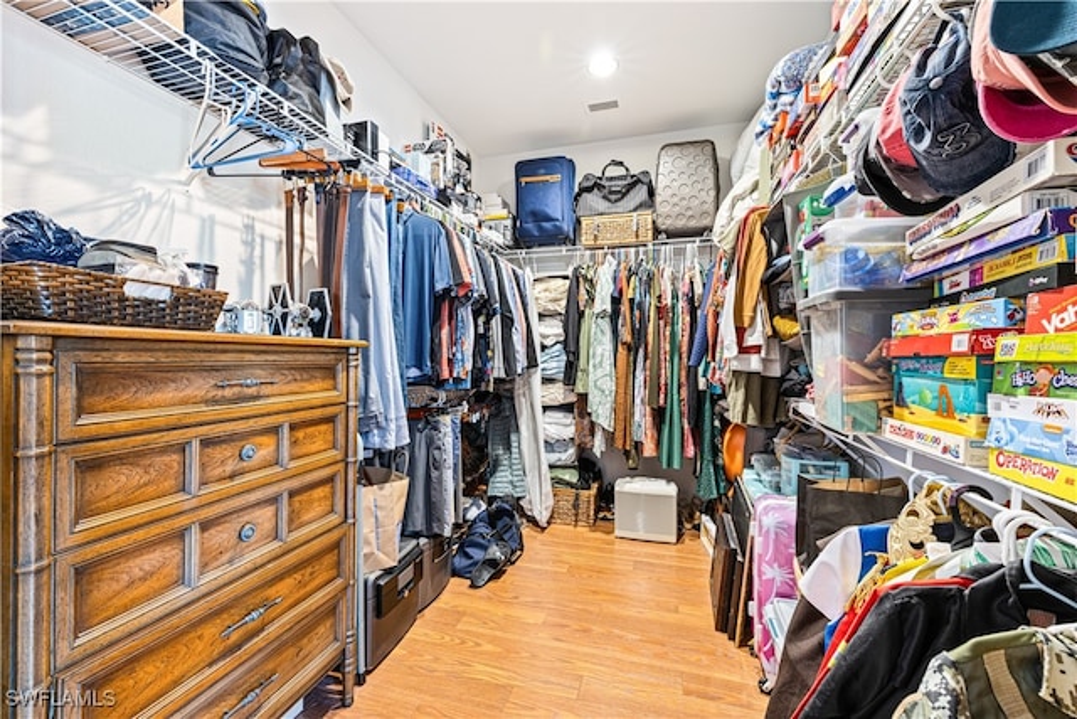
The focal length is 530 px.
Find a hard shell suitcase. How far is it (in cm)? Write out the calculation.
Position in the image: (771, 571)
Edge pixels: (768, 684), (776, 495)
Apparent size = √((776 - 768)² + (684 - 495)²) = 189 px
Real size ≈ 59.4 cm
Depth = focal length · real size / apparent size = 530 · 59.4 / 189 = 166.6 cm
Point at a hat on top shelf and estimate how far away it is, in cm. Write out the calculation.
Position in the image: (949, 118)
Edge pixels: (948, 22), (965, 192)
Apparent size = √((965 - 948)² + (192 - 22)²) = 171 px
Real size ≈ 27.2 cm
Depth = focal length · real size / apparent size = 530 · 27.2 / 171 = 84.3 cm
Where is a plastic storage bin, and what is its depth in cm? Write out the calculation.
Position in the image: (852, 361)
Edge pixels: (848, 431), (854, 300)
Apparent size = √((854 - 848)² + (431 - 300)²) = 131 px
Real size ≈ 28.9 cm
Depth = focal length · real size / apparent size = 530 · 28.9 / 131 = 116.9 cm
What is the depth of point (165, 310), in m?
1.122
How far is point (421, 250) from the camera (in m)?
2.068
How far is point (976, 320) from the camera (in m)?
0.881
